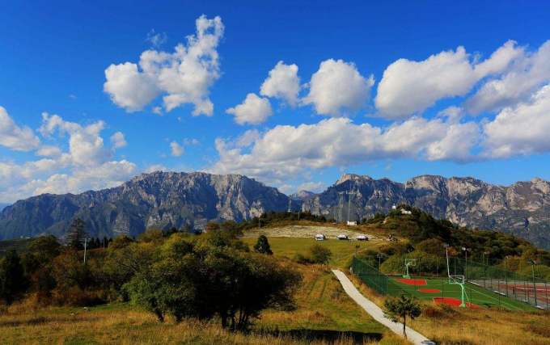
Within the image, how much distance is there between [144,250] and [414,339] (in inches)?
1512

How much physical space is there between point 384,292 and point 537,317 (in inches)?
711

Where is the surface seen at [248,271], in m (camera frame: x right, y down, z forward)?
(-1.73, 6.48, 25.08)

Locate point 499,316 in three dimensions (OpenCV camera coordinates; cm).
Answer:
(2572, 1650, 4375)

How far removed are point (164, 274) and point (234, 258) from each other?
4481 mm

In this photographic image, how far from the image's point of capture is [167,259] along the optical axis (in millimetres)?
24938

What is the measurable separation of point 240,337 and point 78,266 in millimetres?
56392

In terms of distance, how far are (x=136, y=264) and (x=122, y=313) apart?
524 centimetres

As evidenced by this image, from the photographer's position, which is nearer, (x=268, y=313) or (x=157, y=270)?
(x=157, y=270)

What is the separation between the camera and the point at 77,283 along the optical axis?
62969mm

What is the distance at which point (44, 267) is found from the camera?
7112 centimetres

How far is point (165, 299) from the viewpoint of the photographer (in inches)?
948

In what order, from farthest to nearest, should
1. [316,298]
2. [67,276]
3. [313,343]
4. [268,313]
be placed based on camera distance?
[67,276], [316,298], [268,313], [313,343]

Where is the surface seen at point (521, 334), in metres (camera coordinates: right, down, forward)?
(20.44, 13.42, 31.69)

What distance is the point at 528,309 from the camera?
52.1 metres

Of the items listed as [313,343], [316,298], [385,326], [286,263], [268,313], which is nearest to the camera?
[313,343]

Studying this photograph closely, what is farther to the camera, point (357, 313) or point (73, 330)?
point (357, 313)

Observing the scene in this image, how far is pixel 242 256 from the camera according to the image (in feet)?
84.4

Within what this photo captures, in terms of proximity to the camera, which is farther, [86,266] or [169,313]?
[86,266]

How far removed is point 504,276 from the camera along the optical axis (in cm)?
6384

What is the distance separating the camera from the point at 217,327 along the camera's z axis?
75.0 ft

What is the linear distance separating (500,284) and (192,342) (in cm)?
6808

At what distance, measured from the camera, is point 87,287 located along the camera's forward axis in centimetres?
6297
